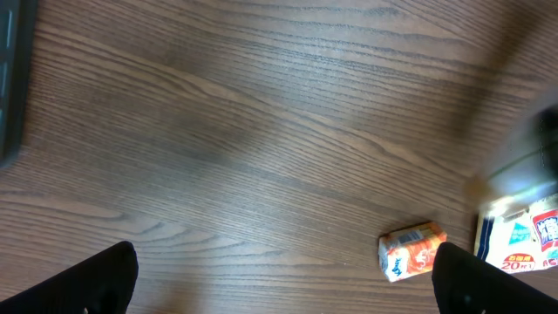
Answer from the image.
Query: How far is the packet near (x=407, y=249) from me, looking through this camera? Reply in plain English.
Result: That's 12.7 inches.
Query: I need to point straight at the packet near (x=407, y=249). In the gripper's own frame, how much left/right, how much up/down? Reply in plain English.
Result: Move the gripper 5.8 inches to the right and 6.4 inches down.
